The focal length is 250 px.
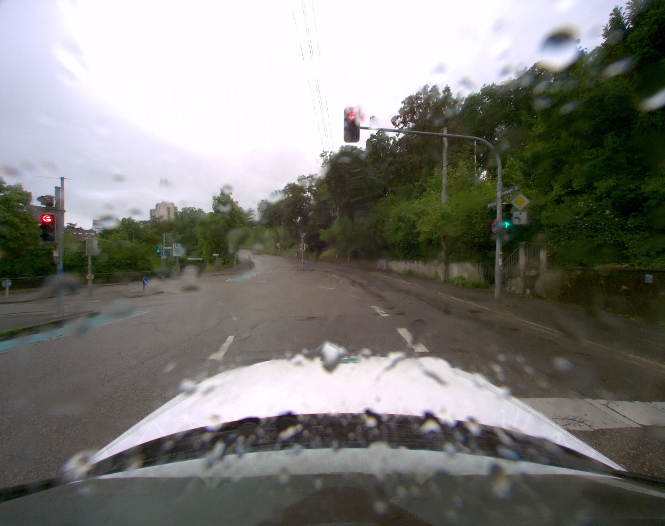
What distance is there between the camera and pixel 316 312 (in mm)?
7410

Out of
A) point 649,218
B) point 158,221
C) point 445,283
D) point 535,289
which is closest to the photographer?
point 649,218

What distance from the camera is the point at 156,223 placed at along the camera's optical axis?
76810 millimetres

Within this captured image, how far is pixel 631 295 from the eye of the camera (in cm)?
604

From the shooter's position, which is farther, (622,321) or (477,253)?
(477,253)

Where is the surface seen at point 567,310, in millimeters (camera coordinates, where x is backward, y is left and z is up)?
(-6865, -6364, -1323)

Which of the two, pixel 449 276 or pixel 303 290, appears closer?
pixel 303 290

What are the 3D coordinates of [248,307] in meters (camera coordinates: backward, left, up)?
(-8.48, 3.00, -1.53)

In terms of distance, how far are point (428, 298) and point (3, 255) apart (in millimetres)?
34187

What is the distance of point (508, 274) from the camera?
11.9 meters

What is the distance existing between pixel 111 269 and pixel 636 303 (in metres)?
32.9

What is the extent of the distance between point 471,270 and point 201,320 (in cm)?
1228

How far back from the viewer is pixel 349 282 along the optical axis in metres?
16.2

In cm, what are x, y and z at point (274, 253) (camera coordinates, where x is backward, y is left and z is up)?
(-7166, 1812, 218)

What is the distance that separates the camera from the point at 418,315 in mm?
7135

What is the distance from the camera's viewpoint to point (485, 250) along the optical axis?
12.3 m

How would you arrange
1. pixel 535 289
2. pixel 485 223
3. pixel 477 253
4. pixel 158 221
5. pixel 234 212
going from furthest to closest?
pixel 158 221 → pixel 234 212 → pixel 477 253 → pixel 485 223 → pixel 535 289

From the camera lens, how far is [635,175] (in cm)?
686

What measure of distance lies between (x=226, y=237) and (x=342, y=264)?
55.1ft

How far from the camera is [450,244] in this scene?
48.5 feet

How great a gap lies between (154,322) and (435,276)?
14.8 meters

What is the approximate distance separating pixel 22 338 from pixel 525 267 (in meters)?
14.8

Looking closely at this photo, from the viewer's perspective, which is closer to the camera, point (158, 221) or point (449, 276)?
point (449, 276)
